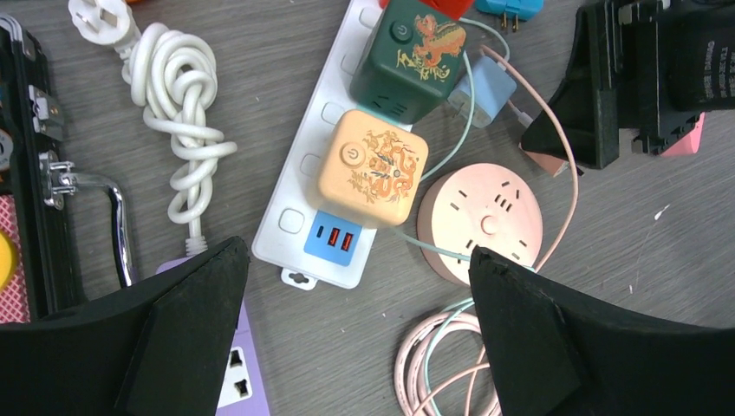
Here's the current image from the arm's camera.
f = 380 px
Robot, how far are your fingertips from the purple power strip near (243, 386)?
Something like 15.5 centimetres.
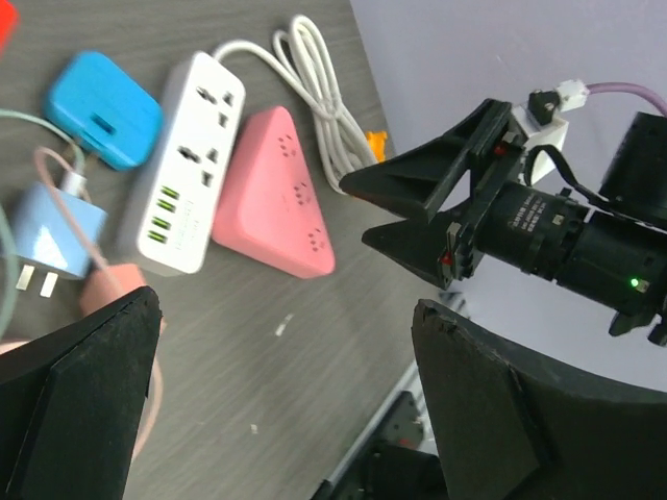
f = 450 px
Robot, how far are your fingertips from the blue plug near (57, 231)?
Something like 16.1 centimetres.
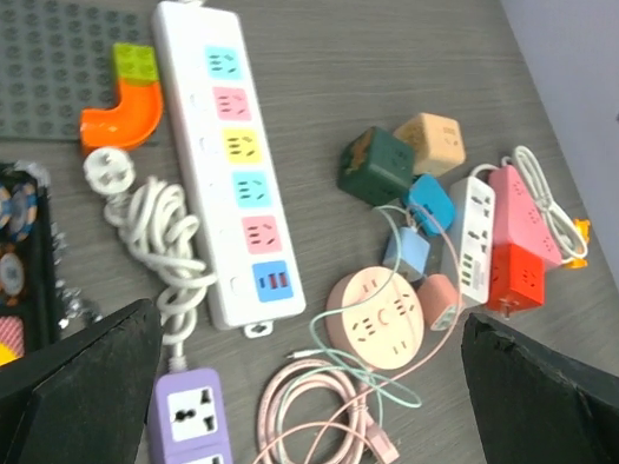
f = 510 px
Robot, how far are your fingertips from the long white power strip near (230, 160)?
Something like 32.5 centimetres.
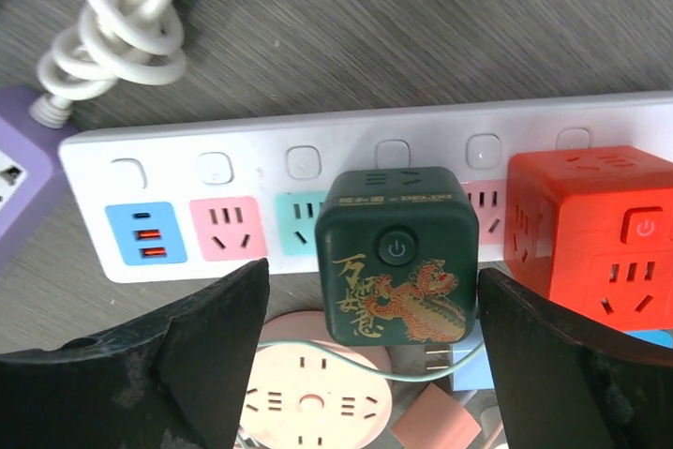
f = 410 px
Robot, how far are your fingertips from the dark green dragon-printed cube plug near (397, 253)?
Something like 1.4 centimetres.
